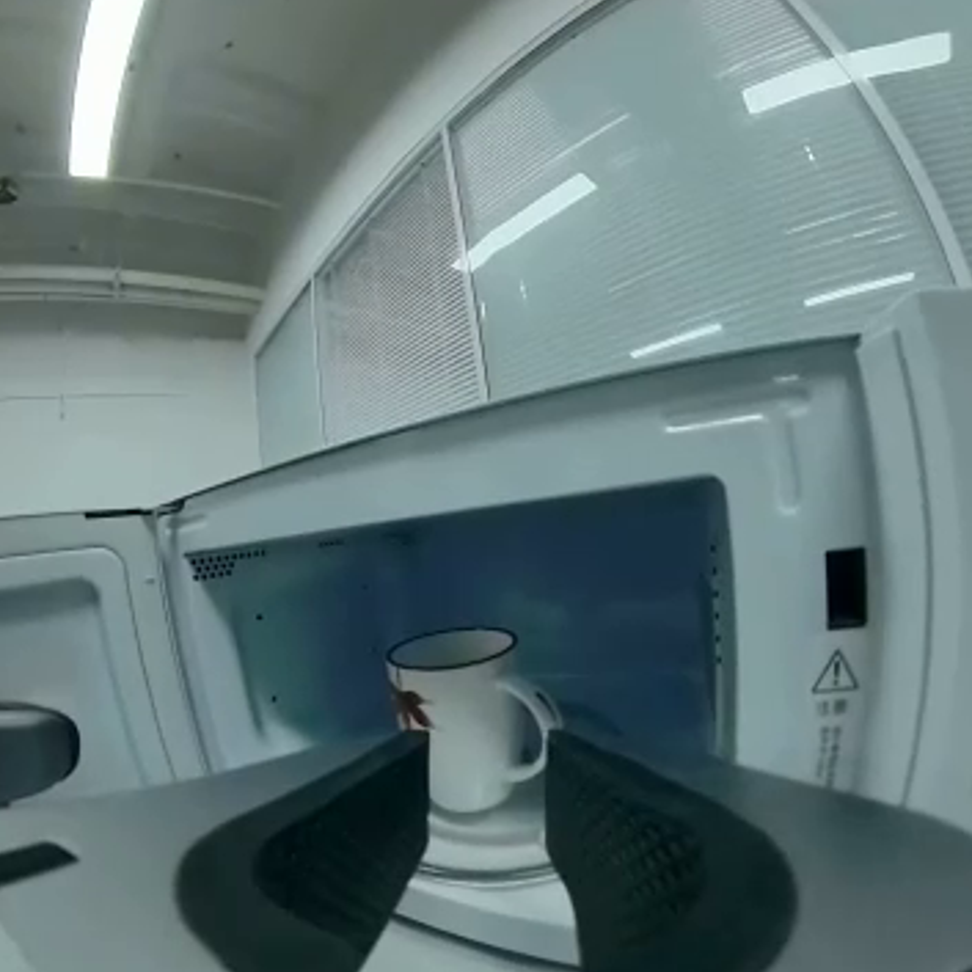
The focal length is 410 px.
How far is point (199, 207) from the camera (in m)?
2.02
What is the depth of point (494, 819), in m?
0.21
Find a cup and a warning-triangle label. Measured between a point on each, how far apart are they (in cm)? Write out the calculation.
Cup: at (452, 678), depth ≈ 20.1 cm
Warning-triangle label: at (838, 678), depth ≈ 9.2 cm
Difference in the image plane ≈ 11.9 cm
Depth difference = 20.1 - 9.2 = 10.9 cm
Distance = sqrt(difference in the image plane^2 + depth difference^2) = sqrt(11.9^2 + 10.9^2) = 16.1 cm
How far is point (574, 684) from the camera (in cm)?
38.6
